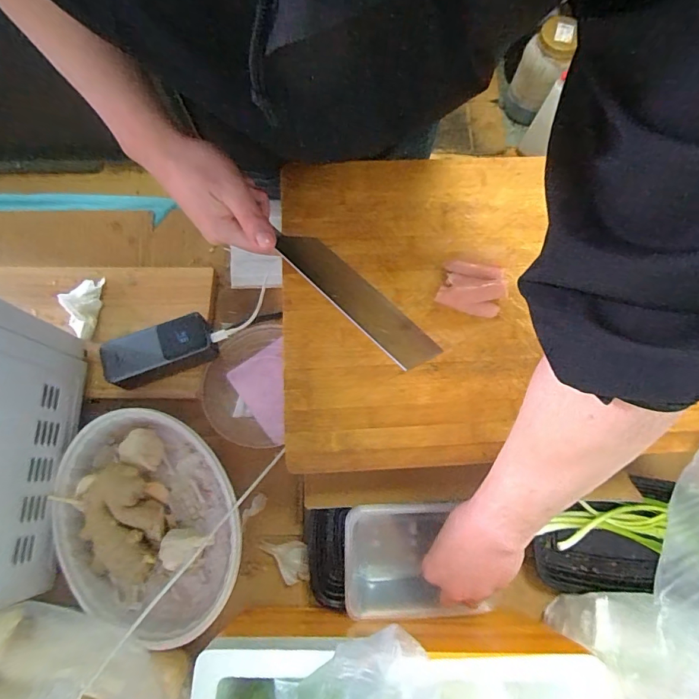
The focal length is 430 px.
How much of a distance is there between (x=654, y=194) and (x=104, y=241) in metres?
0.808

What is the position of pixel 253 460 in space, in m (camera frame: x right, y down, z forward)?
(-0.126, 0.146, 0.564)

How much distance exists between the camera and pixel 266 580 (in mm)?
519

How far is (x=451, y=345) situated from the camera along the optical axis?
1.445 ft

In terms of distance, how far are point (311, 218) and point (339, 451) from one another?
249 mm

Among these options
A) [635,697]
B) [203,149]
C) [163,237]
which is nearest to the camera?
[203,149]

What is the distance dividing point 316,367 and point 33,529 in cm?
35.7

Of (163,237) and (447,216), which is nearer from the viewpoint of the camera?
(447,216)

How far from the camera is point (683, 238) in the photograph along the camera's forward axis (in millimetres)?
182

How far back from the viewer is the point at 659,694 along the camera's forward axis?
0.390 meters

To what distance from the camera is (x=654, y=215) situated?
188mm

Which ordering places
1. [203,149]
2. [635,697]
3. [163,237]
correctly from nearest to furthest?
1. [203,149]
2. [635,697]
3. [163,237]

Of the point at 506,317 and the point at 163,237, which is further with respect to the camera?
the point at 163,237

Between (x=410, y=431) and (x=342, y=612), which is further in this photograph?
(x=342, y=612)

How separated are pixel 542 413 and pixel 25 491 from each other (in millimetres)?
512

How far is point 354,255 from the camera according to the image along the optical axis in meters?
0.463

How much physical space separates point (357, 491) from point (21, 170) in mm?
1856

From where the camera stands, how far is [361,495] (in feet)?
1.520

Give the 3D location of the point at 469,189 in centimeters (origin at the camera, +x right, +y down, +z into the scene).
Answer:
(13.9, -18.4, 49.4)

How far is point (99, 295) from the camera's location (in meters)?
0.606

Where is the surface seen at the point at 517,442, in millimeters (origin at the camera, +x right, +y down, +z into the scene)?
(124, 69, 318)

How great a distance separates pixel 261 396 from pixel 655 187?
47.9cm

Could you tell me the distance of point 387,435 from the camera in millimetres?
417
